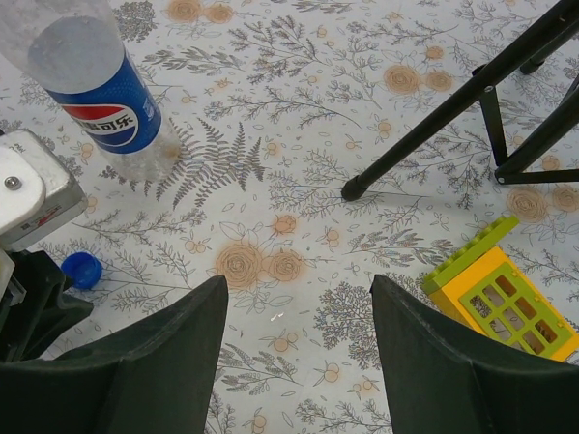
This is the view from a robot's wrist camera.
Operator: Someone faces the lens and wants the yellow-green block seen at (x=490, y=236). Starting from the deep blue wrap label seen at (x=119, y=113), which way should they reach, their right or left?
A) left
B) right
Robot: A) left
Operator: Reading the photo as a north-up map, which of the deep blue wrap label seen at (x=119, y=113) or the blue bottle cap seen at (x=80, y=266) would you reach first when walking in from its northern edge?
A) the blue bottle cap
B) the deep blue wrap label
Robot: B) the deep blue wrap label
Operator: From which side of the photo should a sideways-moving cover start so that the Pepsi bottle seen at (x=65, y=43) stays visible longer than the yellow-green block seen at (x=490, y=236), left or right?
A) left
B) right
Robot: B) right
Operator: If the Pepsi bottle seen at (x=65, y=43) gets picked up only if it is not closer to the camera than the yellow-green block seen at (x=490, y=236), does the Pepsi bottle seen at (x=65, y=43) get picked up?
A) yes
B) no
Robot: B) no
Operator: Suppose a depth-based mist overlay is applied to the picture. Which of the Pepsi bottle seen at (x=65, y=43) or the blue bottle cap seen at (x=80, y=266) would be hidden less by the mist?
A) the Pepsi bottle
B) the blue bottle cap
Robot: A) the Pepsi bottle
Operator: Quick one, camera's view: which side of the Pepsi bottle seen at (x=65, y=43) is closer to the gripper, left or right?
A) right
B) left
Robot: A) right
